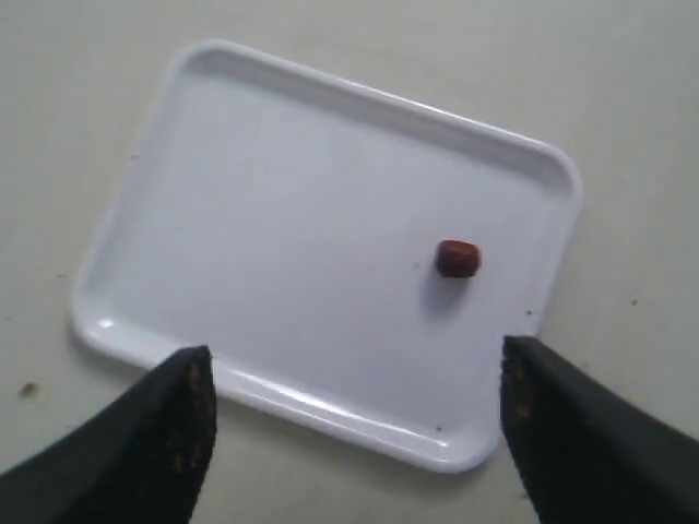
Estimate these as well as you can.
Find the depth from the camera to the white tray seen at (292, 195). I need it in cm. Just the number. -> 32.4
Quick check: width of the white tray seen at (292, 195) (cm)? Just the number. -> 25.5
